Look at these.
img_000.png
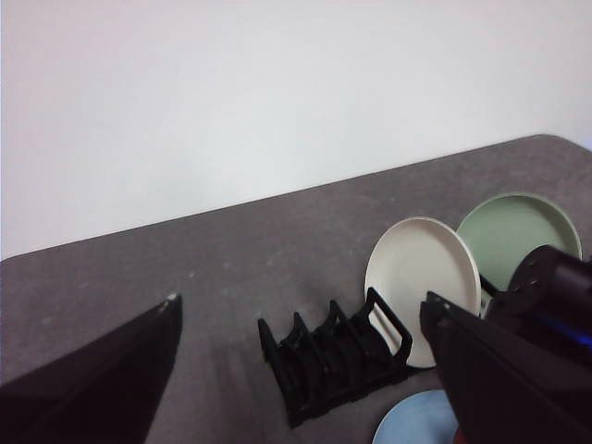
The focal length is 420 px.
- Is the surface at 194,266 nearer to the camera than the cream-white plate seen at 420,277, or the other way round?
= cream-white plate seen at 420,277
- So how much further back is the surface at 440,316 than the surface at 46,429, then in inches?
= 1.8
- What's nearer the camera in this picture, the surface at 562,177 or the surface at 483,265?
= surface at 483,265
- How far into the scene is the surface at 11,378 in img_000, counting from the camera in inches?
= 23.7
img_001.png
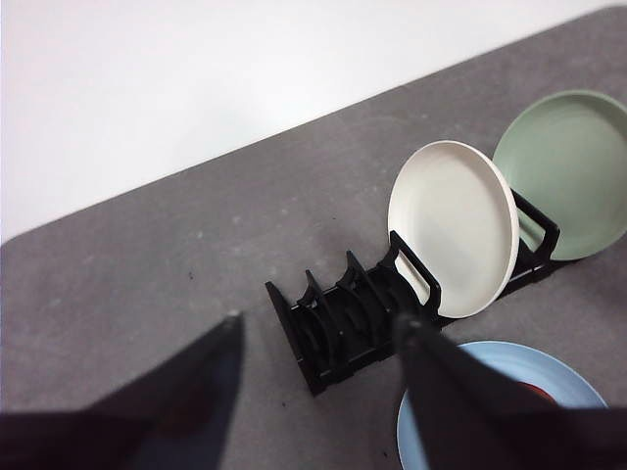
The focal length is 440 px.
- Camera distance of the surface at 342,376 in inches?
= 20.0
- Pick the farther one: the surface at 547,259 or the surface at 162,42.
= surface at 162,42
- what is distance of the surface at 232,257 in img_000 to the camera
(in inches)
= 31.5
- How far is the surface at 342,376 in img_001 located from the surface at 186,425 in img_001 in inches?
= 17.3
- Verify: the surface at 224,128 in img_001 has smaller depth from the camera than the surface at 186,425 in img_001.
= no
